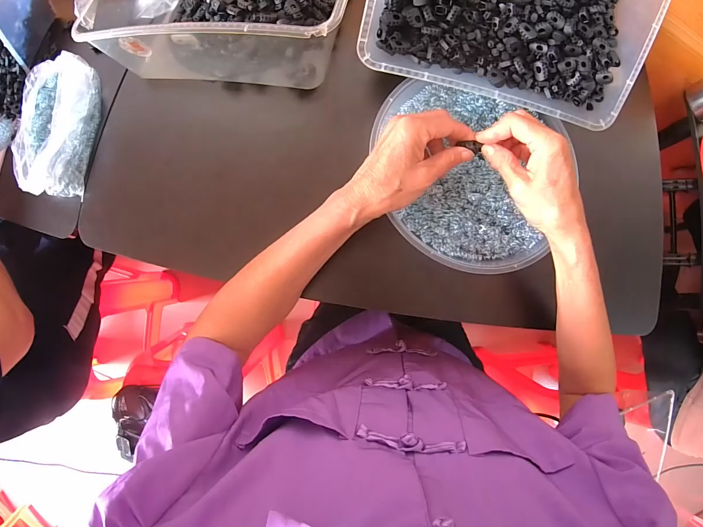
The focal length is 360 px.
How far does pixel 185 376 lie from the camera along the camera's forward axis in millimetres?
265

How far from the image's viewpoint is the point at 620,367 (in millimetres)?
885

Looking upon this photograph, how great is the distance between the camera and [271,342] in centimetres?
102.2

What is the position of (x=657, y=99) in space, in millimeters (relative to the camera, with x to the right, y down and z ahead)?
(659, -347, 499)

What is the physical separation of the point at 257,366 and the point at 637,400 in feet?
3.293

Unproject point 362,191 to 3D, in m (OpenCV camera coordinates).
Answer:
(0.009, -0.057, 0.283)

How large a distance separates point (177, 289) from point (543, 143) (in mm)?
1164

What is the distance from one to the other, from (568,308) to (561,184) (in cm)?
12.2

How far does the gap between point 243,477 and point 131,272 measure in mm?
1032

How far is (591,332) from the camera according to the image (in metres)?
0.272

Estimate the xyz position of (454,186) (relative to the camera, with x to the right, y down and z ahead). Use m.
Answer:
(0.106, -0.080, 0.354)

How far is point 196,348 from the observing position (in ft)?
0.943

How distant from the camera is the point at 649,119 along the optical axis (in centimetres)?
38.5

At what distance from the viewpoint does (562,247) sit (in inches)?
10.01

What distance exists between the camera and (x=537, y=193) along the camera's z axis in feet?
0.810

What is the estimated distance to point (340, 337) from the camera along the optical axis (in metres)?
0.528
